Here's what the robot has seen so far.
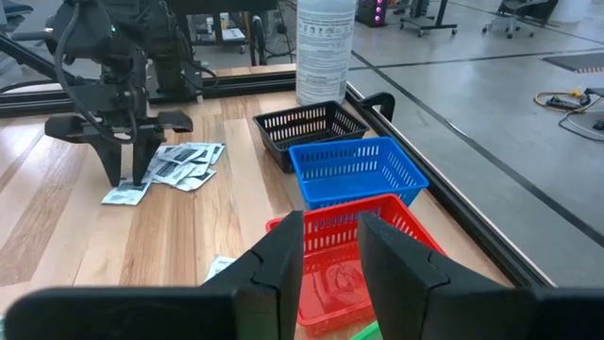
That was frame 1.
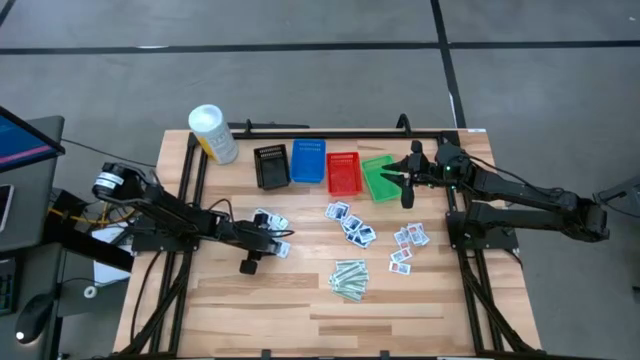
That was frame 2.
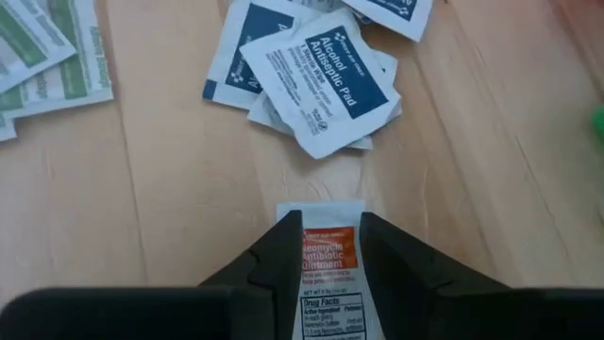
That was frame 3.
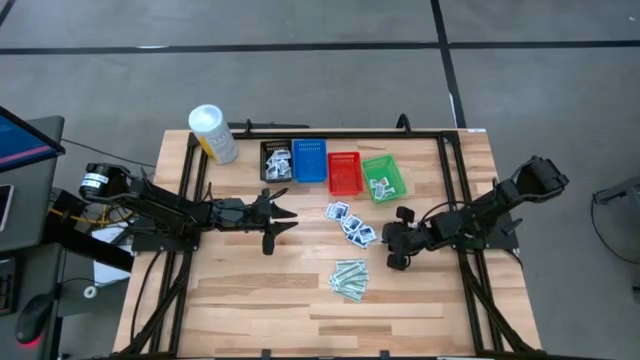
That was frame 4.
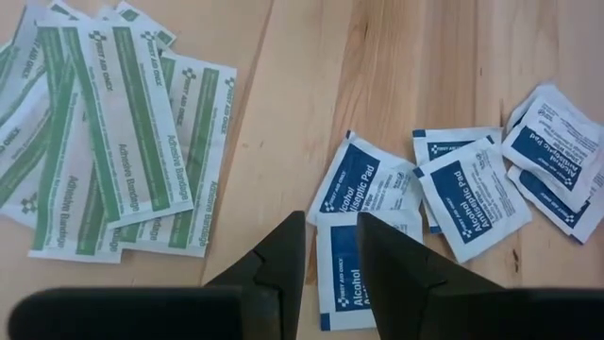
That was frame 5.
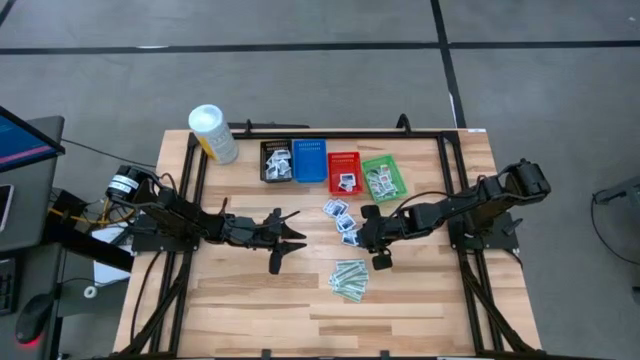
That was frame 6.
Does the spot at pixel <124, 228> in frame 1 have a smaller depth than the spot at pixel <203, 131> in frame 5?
no
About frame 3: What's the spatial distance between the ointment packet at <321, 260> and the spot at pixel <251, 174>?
4.0 cm
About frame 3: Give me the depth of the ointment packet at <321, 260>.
10.9 cm
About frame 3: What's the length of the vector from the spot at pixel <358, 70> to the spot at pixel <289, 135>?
3.8 cm
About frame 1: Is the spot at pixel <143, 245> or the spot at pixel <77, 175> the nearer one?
the spot at pixel <143, 245>
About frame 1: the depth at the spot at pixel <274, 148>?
44.3 cm
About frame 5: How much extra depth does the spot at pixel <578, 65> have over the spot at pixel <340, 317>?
5.5 cm
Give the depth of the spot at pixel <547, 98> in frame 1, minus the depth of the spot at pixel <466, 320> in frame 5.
258.8 cm
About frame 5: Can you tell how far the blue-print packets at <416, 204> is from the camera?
14.9 cm
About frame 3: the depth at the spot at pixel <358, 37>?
12.3 cm
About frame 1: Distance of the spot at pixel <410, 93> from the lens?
267.4 cm
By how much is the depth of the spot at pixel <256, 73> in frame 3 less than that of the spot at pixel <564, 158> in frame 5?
5.6 cm
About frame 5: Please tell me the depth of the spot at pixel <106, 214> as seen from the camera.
12.8 cm
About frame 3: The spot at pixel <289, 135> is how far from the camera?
11.7 cm
